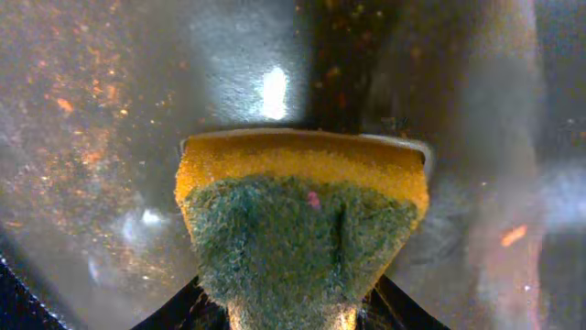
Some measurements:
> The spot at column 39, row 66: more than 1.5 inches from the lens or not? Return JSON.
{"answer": true}
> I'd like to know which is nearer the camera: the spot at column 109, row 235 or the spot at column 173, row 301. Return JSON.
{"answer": "spot at column 173, row 301"}
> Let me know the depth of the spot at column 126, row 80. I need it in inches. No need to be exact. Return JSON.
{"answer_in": 3}
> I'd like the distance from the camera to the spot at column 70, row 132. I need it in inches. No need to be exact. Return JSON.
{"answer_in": 3}
